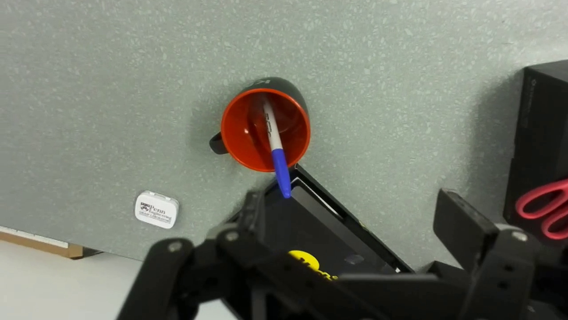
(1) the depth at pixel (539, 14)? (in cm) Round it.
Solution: 33 cm
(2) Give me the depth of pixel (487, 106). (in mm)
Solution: 373 mm
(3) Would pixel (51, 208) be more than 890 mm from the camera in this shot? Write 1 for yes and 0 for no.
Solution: 0
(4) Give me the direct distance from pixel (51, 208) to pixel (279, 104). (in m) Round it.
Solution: 0.40 m
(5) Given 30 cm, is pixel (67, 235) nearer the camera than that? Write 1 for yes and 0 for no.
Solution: 0
